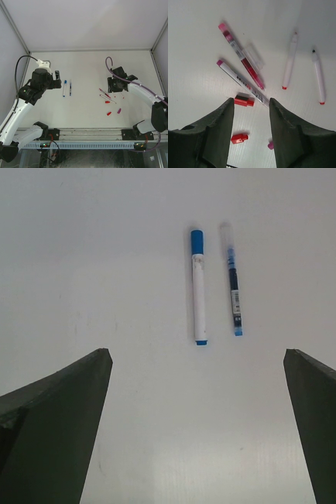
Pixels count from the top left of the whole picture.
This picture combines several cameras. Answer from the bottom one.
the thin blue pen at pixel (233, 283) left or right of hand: Right
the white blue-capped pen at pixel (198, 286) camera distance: 37.5 centimeters
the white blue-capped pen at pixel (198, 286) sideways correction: 0.2 centimeters to the right
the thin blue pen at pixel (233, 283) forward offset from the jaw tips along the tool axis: 19.8 centimeters
